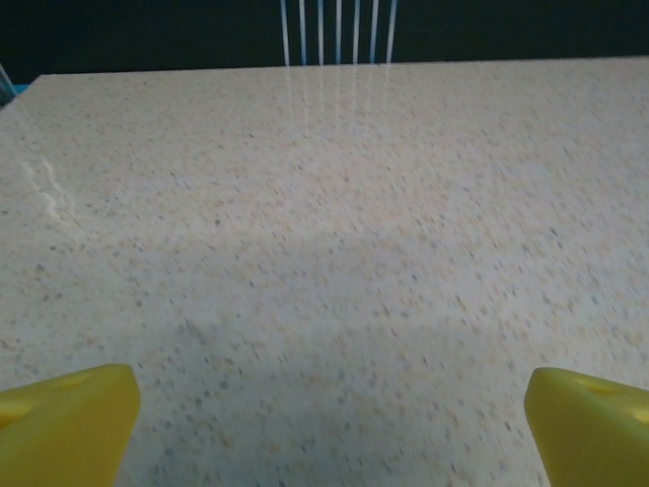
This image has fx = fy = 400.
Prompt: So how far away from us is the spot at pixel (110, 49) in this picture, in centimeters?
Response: 41.0cm

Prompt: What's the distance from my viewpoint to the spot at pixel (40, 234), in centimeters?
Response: 24.6cm

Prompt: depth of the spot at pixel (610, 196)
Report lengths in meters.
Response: 0.269m

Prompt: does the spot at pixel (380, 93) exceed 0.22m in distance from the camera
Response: Yes

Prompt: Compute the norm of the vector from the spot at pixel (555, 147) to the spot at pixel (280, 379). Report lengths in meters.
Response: 0.280m

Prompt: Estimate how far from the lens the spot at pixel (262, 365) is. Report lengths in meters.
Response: 0.184m

